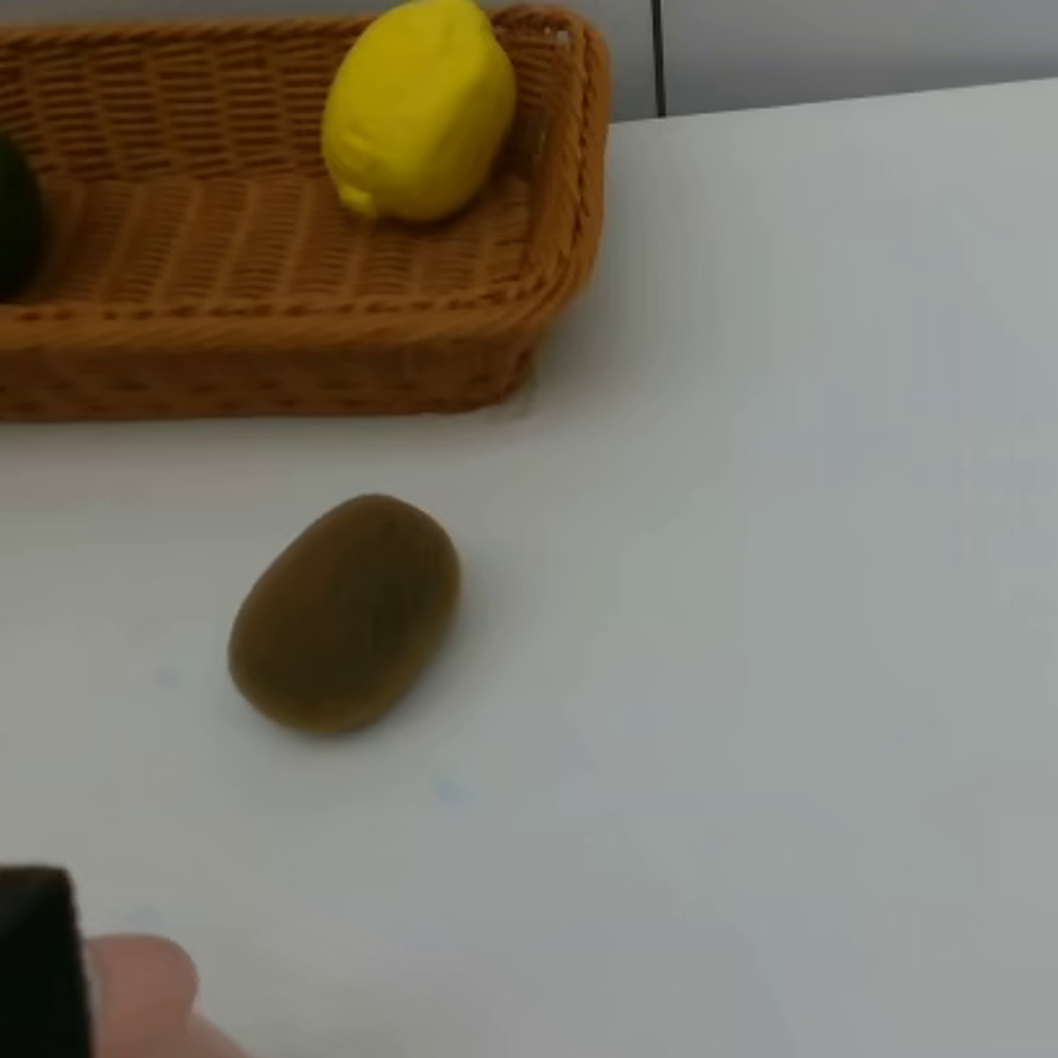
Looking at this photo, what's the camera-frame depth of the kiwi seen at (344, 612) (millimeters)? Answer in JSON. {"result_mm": 455}
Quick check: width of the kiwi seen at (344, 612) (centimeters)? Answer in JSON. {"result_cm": 7.8}
